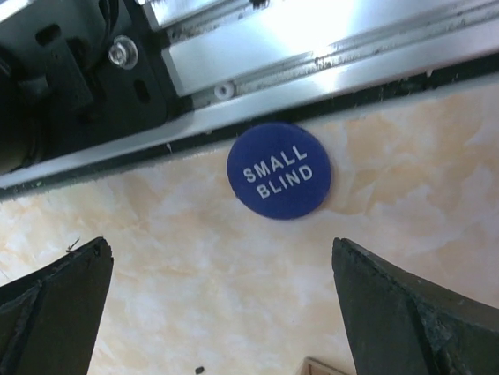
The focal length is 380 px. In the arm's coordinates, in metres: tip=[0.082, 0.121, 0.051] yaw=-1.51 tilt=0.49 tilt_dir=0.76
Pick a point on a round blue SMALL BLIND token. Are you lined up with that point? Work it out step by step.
Round blue SMALL BLIND token: pixel (279, 172)
Going straight down, the gripper lands at: (248, 194)
Offset right in the image ≈ 0.015 m
Offset up in the image ≈ 0.014 m
Image right, in the arm's axes = (cos(yaw), sin(yaw)) = (cos(-1.51), sin(-1.51)) = (0.061, -0.998)
Image up, in the arm's axes = (-sin(yaw), cos(yaw)) = (0.998, 0.061)
Move = offset right × image right + offset up × image up = 0.015 × (0.061, -0.998) + 0.014 × (0.998, 0.061) = (0.015, -0.014) m
Goal = tip + move = (0.082, 0.121) + (0.015, -0.014) = (0.097, 0.107) m
Distance to move = √(0.015² + (-0.014)²) = 0.021 m
Lined up (within 0.02 m)? 0.021 ≥ 0.02, so no
